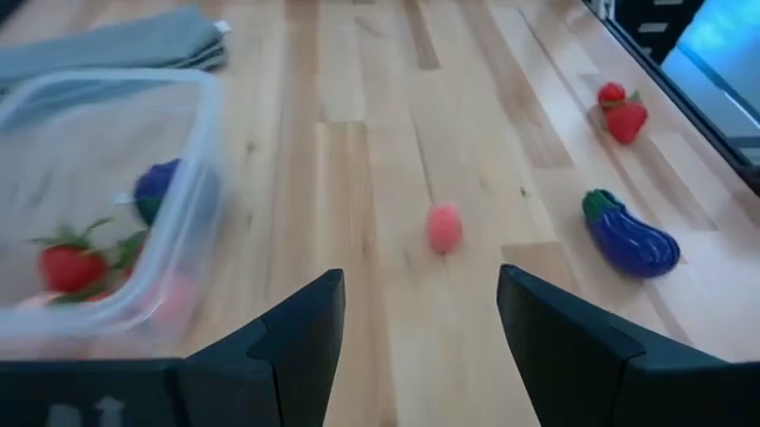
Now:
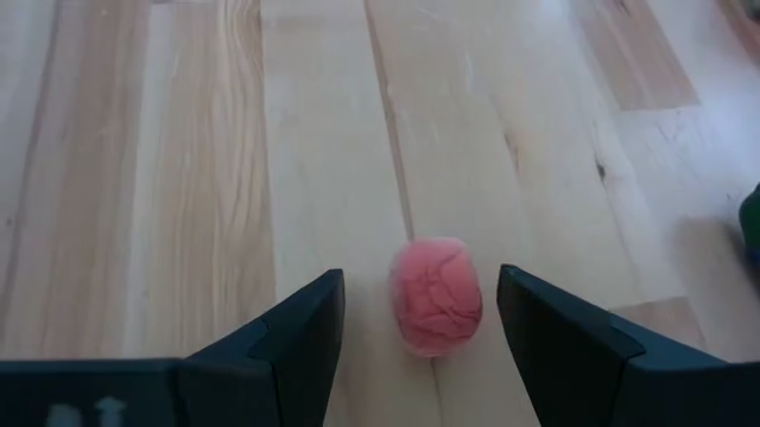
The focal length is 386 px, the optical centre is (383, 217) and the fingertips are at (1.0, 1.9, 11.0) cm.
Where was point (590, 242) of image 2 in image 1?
[516, 219]
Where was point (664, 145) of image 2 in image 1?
[555, 183]
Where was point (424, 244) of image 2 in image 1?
[440, 208]
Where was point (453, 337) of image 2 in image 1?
[450, 236]
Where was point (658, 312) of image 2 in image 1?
[545, 247]
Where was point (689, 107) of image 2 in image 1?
[568, 167]
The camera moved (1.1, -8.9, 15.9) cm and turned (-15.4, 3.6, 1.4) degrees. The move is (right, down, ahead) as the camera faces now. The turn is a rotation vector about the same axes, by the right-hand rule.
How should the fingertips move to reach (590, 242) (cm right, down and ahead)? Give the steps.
In image 1: (516, 219)
Lens distortion: small
Corrected for the turn = (516, 219) rotated by (15.4, -3.6, -1.4) degrees = (492, 111)
Disparity in y = 111 - 242 = -131 px
Pixels from centre = 111 - 217 = -106 px
Depth = (focal length × move down - pixels from centre × move ahead) / disparity = (386 × (-8.9) - (-106) × 15.9) / (-131) = (-3435.4 - (-1685.4)) / (-131) = -1750 / (-131) = 13.4 cm
Right of the camera = (x - centre x) × depth / focal length = (590 - 383) × 13.4 / 386 = 7.2 cm
Down from the camera = (y - centre y) × depth / focal length = (242 - 217) × 13.4 / 386 = 0.9 cm
Offset = (right, down, depth) - fingertips = (7.2, 0.9, 13.4) - (1.0, 1.9, 11.0) = (6.2, -1.0, 2.4) cm
Between the fingers? no
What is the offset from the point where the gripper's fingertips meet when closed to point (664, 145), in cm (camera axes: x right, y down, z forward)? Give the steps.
In image 1: (555, 183)
Lens distortion: small
Corrected for the turn = (555, 183) rotated by (15.4, -3.6, -1.4) degrees = (534, 71)
Disparity in x = 534 - 664 = -130 px
Pixels from centre = 534 - 383 = 151 px
Depth = (focal length × move right - pixels from centre × move ahead) / disparity = (386 × 1.1 - 151 × 15.9) / (-130) = (424.6 - 2400.9) / (-130) = -1976.3 / (-130) = 15.2 cm
Right of the camera = (x - centre x) × depth / focal length = (664 - 383) × 15.2 / 386 = 11.1 cm
Down from the camera = (y - centre y) × depth / focal length = (145 - 217) × 15.2 / 386 = -2.8 cm
Offset = (right, down, depth) - fingertips = (11.1, -2.8, 15.2) - (1.0, 1.9, 11.0) = (10.1, -4.7, 4.2) cm
Between the fingers? no
